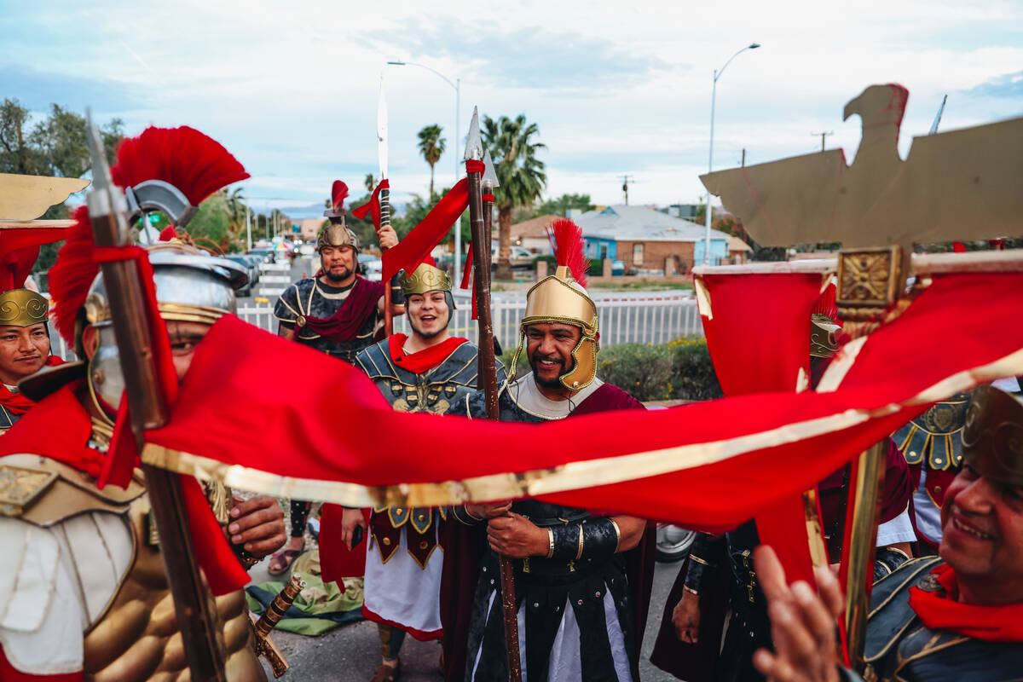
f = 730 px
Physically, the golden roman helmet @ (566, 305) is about 0.49 metres in length.
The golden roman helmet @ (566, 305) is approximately 0.19 metres in width.
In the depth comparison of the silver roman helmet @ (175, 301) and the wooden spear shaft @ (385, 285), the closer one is the silver roman helmet.
